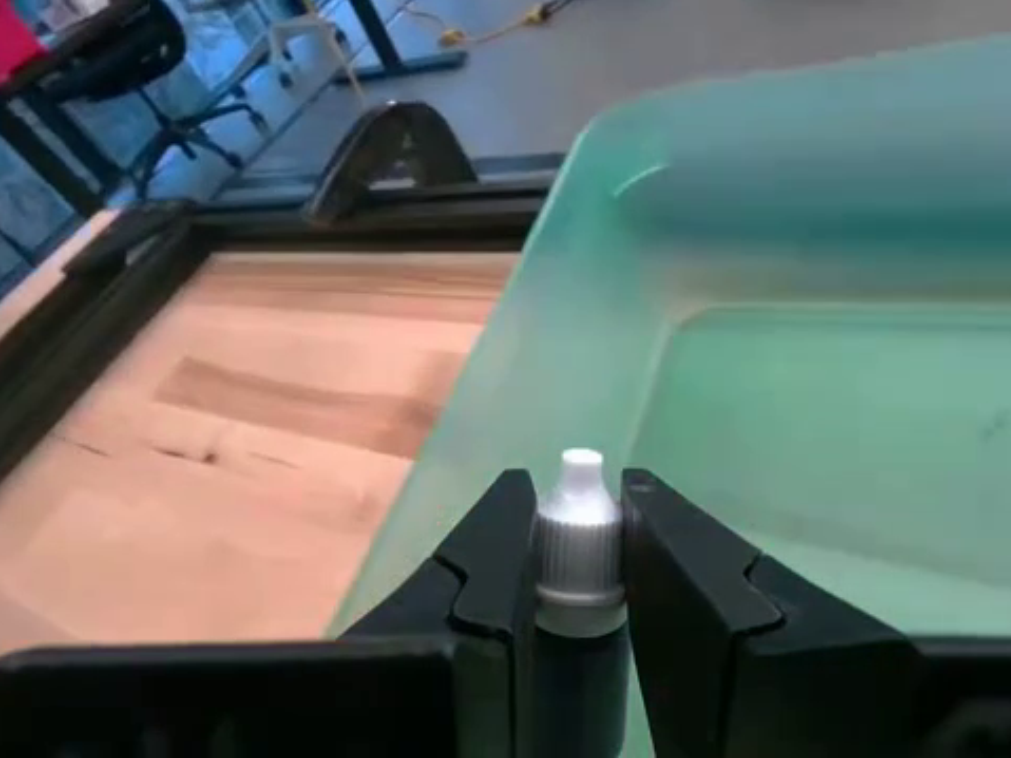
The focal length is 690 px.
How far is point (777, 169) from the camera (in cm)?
17.9
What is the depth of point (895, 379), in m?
0.169
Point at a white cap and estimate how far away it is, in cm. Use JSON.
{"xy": [581, 596], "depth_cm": 9.3}
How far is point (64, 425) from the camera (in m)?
0.311
